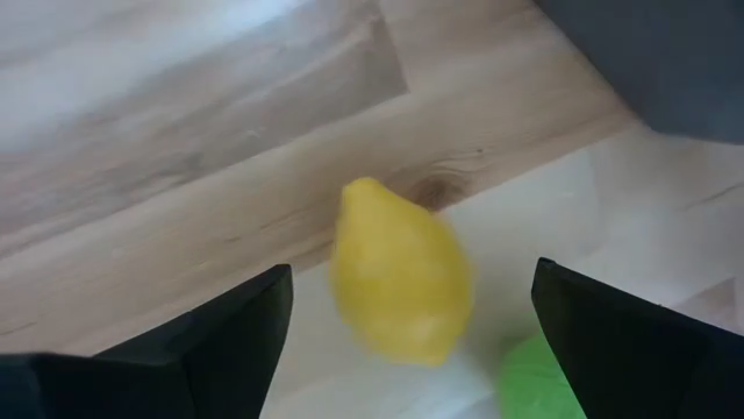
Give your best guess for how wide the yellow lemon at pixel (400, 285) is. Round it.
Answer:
I'd estimate 4 cm.
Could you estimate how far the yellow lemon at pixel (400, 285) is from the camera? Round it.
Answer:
Looks like 10 cm.
